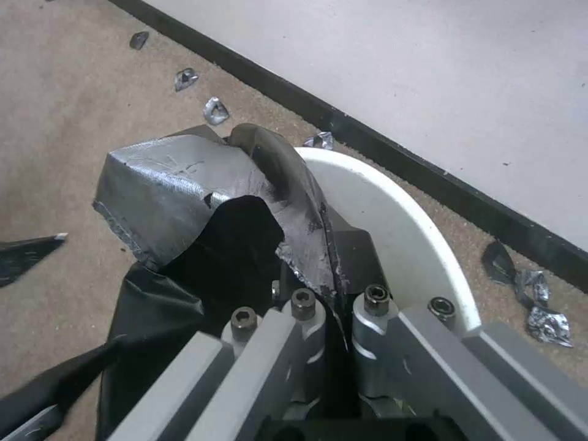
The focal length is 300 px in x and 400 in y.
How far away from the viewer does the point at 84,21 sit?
2.901 ft

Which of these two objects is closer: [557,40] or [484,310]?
[557,40]

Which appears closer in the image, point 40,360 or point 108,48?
point 40,360

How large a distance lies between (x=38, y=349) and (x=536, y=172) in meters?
0.823

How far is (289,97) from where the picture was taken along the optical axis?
2.135 feet

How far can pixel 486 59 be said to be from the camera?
0.370 meters

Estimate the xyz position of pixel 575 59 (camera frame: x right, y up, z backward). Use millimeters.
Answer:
(305, 131, -317)

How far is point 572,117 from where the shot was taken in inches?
13.76

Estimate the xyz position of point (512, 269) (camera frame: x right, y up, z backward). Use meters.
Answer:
(0.350, -0.061, -0.469)

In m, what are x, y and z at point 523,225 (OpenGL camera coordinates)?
(0.357, -0.007, -0.455)

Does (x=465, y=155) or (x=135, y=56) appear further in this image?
(x=135, y=56)

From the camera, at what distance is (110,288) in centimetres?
53.9

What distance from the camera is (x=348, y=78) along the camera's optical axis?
1.736 feet

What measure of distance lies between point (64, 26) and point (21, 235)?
1.854 ft

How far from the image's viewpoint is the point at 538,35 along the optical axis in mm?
325

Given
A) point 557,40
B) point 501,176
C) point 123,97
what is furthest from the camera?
point 123,97

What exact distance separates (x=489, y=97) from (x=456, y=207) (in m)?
0.166

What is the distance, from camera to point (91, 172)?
65.2 centimetres

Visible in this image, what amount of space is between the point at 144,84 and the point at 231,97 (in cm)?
24.4

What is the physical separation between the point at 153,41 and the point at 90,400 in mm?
692

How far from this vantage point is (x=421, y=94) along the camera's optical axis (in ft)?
1.501

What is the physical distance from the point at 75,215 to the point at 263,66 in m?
0.465

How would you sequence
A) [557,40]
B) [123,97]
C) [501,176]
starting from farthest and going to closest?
[123,97] > [501,176] > [557,40]
